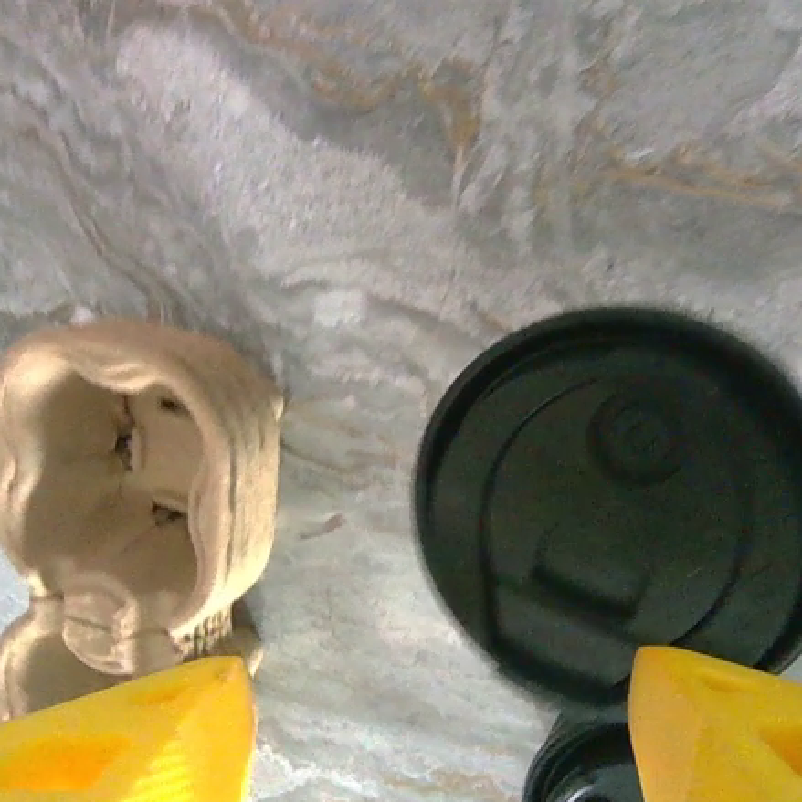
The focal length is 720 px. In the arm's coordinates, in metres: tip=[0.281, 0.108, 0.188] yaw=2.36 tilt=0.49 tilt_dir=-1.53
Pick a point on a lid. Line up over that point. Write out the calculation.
Lid: pixel (627, 488)
Spot straight below the gripper: (537, 563)
Gap right in the picture ~ 0.017 m
Gap up in the picture ~ 0.015 m
Picture right, in the arm's axes = (cos(yaw), sin(yaw)) = (cos(2.36), sin(2.36)) = (-0.710, 0.704)
Picture up, in the arm's axes = (-sin(yaw), cos(yaw)) = (-0.704, -0.710)
Move = gap right * picture right + gap up * picture up = 0.017 * (-0.710, 0.704) + 0.015 * (-0.704, -0.710) = (-0.023, 0.001) m
Target = tip + move = (0.281, 0.108) + (-0.023, 0.001) = (0.258, 0.109) m
Length of the move = sqrt((-0.023)**2 + 0.001**2) = 0.023 m
Lined up before the move (within 0.02 m)? 0.023 >= 0.02, so no
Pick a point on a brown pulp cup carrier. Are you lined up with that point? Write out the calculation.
Brown pulp cup carrier: pixel (132, 433)
Spot straight below the gripper: (537, 563)
Gap right in the picture ~ -0.186 m
Gap up in the picture ~ 0.008 m
Picture right, in the arm's axes = (cos(yaw), sin(yaw)) = (cos(2.36), sin(2.36)) = (-0.710, 0.704)
Picture up, in the arm's axes = (-sin(yaw), cos(yaw)) = (-0.704, -0.710)
Move = gap right * picture right + gap up * picture up = -0.186 * (-0.710, 0.704) + 0.008 * (-0.704, -0.710) = (0.126, -0.137) m
Target = tip + move = (0.281, 0.108) + (0.126, -0.137) = (0.407, -0.029) m
Length of the move = sqrt(0.126**2 + (-0.137)**2) = 0.186 m
Lined up (within 0.02 m)? 0.186 >= 0.02, so no
